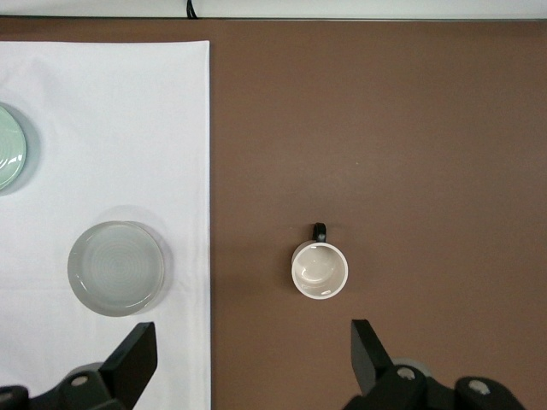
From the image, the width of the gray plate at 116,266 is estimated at 7 inches.
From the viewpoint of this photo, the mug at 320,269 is 25 inches away.
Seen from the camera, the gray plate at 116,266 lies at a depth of 25 inches.
